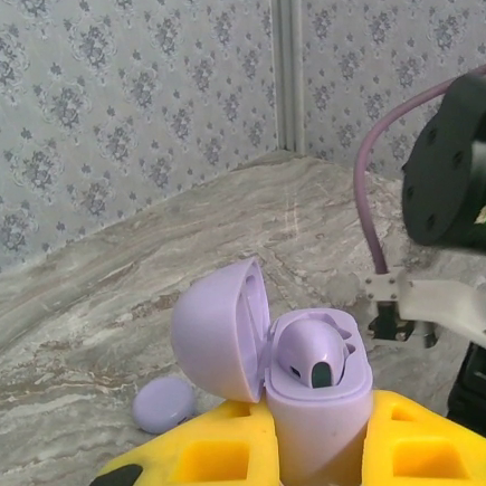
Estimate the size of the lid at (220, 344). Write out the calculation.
Actual size ≈ 2.3 cm
Edge pixels: (220, 269), (220, 396)
Apparent size = 396 − 269 = 127 px
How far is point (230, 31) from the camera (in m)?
0.727
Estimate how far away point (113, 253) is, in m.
0.564
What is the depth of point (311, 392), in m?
0.074
